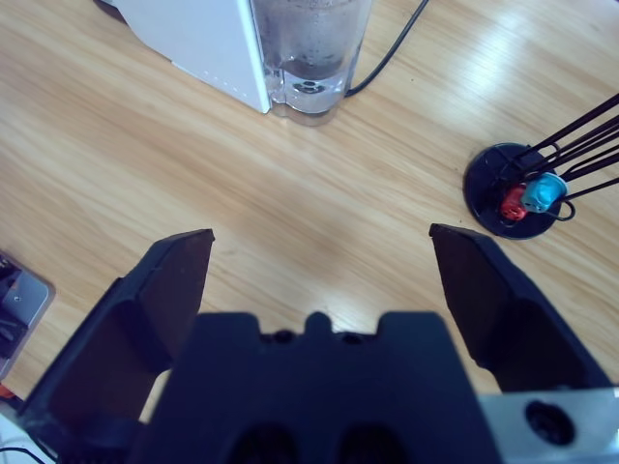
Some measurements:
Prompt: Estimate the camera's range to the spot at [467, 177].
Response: 32.0 centimetres

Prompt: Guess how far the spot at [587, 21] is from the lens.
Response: 36.3 centimetres

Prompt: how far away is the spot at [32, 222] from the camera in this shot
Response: 29.4 centimetres

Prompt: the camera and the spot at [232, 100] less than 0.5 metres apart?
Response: yes

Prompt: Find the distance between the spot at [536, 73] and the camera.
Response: 34.7 centimetres

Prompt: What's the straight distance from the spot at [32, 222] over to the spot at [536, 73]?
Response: 60.2 centimetres

